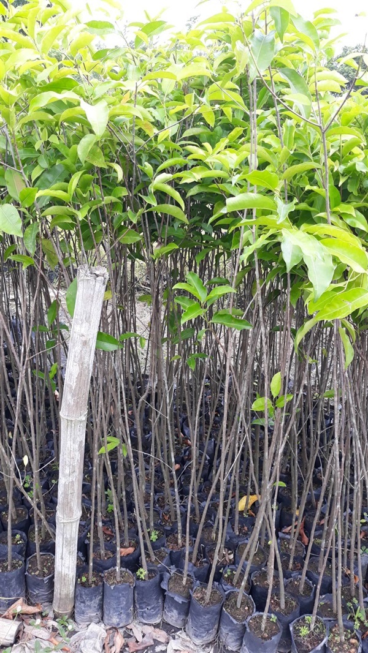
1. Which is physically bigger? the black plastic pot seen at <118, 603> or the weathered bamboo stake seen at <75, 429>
weathered bamboo stake
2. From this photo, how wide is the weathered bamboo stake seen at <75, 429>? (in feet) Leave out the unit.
0.2
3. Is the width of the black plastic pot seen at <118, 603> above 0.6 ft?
No
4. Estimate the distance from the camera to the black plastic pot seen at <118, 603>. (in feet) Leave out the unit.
5.0
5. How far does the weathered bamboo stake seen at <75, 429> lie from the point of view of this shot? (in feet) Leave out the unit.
4.3
